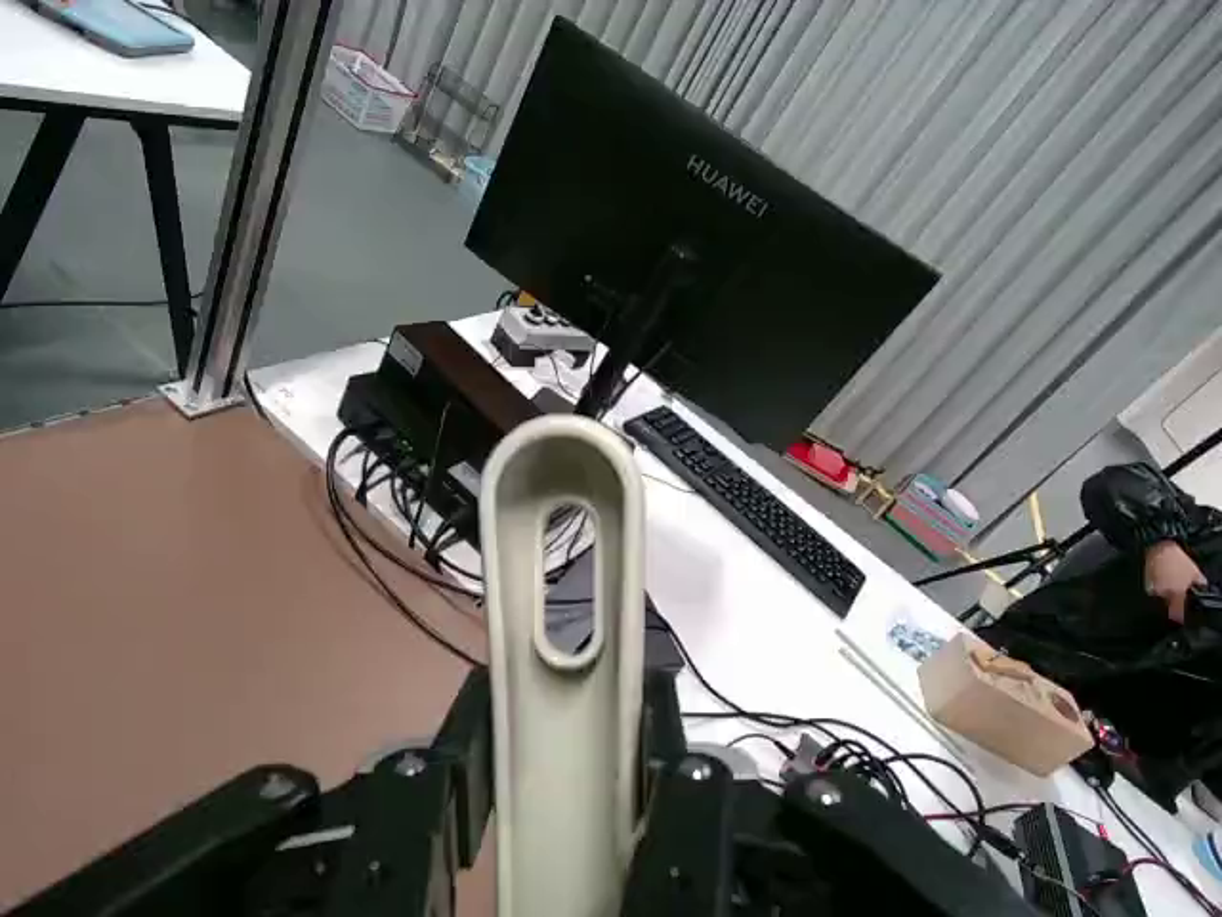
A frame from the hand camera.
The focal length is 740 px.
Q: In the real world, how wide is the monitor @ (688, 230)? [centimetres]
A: 27.6
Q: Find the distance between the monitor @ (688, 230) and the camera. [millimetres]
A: 892
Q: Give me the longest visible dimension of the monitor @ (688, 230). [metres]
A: 0.524
